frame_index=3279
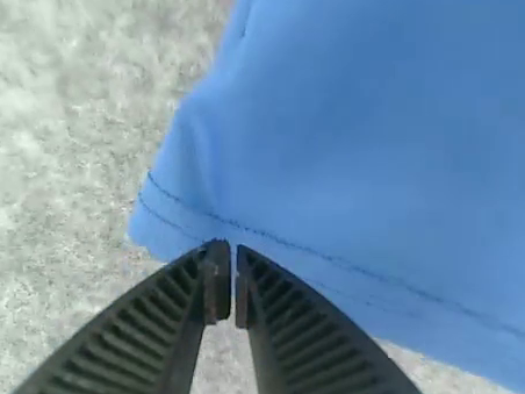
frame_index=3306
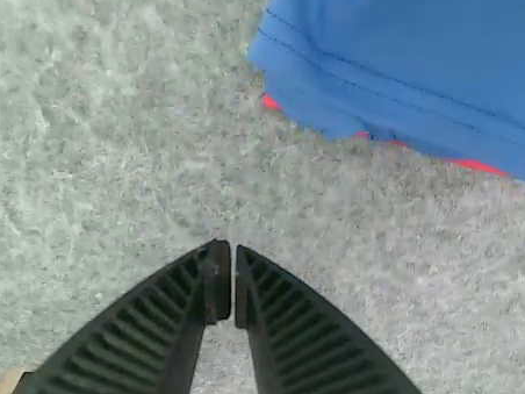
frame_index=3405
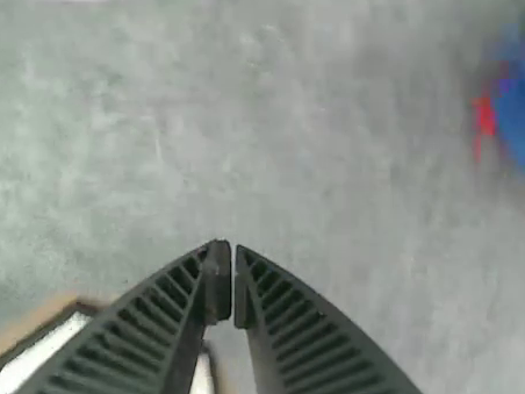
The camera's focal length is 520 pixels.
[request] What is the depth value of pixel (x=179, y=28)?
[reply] about 19.9 cm
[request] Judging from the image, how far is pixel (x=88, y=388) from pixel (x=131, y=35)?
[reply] about 14.9 cm
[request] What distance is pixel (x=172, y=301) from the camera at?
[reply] about 11.0 cm
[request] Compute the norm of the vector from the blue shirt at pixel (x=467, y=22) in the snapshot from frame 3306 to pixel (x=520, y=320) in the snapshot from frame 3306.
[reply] about 16.6 cm
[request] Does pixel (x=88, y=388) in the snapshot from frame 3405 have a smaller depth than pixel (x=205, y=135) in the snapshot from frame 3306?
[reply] yes
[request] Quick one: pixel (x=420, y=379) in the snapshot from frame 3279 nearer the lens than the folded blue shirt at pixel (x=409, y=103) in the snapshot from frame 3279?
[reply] no
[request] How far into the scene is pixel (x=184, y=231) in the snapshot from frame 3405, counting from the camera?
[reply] about 23.3 cm
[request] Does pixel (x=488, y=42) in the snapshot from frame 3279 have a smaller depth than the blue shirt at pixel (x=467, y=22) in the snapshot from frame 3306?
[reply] yes
